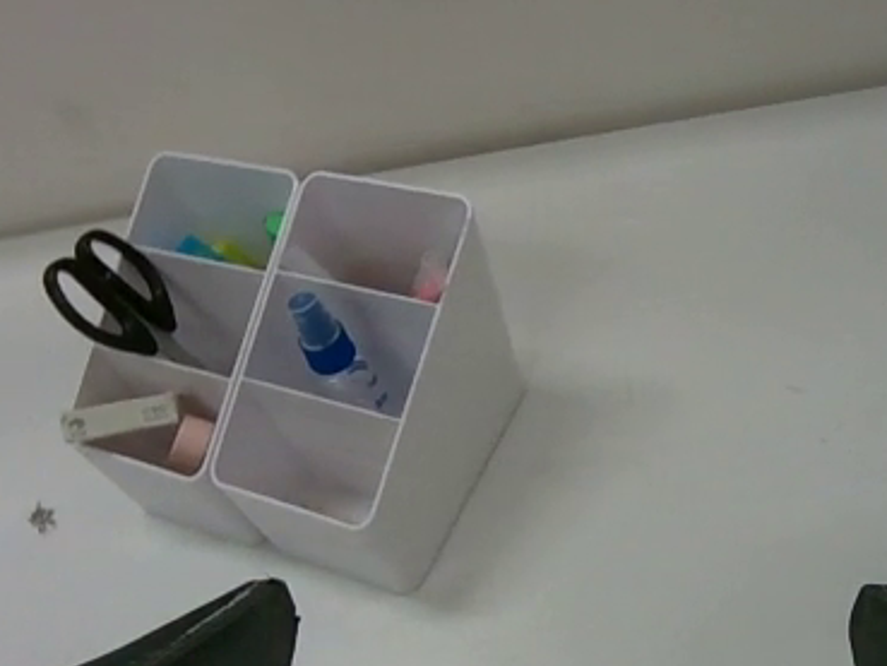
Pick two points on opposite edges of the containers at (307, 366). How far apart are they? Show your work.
True size ≈ 19.3 cm
Edge pixels: (253, 542), (365, 179)
Apparent size = √((365 − 253)² + (542 − 179)²) = 380 px
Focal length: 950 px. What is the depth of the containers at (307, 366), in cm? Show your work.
Depth = focal length × true size / apparent size = 950 × 19.3 / 380 = 48.2 cm
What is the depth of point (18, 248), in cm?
68.9
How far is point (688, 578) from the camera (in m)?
0.45
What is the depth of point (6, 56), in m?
0.58
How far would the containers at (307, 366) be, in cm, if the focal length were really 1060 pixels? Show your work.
Depth = focal length × true size / apparent size = 1060 × 19.3 / 380 = 53.8 cm
